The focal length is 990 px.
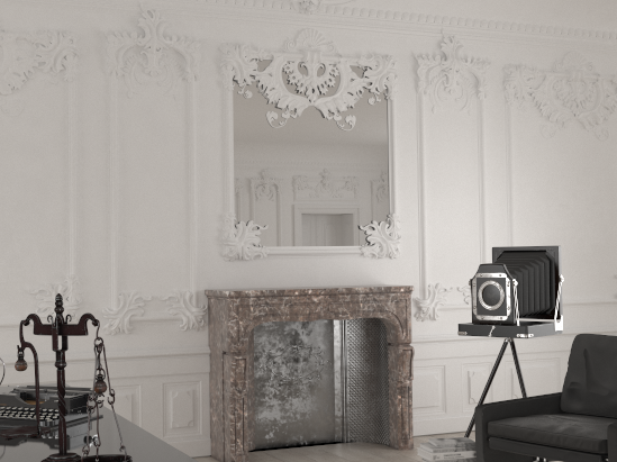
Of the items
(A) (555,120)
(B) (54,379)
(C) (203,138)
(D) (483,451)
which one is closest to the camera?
(D) (483,451)

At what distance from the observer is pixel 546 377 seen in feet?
28.4

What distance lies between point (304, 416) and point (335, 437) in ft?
1.08

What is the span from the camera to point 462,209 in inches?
330

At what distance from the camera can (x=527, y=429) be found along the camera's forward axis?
5.54 metres

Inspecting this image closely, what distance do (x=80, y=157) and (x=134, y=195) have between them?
1.54 feet

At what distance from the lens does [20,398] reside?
360 centimetres

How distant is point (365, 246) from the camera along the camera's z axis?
7963 mm

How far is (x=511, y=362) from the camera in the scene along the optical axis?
336 inches

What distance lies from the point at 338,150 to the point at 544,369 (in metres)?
2.67

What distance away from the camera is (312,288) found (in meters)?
7.35

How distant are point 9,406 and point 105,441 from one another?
62 cm

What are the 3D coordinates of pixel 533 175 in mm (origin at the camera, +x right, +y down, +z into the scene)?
(1952, -479, 8684)

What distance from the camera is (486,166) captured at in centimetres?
847

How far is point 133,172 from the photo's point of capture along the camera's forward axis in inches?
285

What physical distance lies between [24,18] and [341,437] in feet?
13.1

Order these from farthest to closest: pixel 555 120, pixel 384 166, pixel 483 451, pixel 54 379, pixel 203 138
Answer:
pixel 555 120
pixel 384 166
pixel 203 138
pixel 54 379
pixel 483 451

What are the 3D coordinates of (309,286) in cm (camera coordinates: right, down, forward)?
(1, 43, 778)

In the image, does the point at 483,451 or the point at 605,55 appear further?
the point at 605,55

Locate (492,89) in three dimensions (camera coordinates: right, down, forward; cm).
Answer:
(158, -121, 854)

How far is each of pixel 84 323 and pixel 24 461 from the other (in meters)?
0.47

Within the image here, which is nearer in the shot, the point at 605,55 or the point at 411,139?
the point at 411,139

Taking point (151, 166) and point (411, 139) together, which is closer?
point (151, 166)
